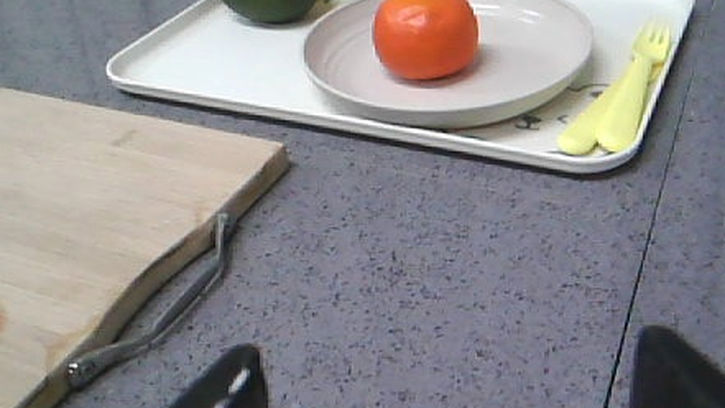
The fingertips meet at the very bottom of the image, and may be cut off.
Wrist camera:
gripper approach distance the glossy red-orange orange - 16.4 inches
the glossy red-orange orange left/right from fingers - Left by 0.4 inches
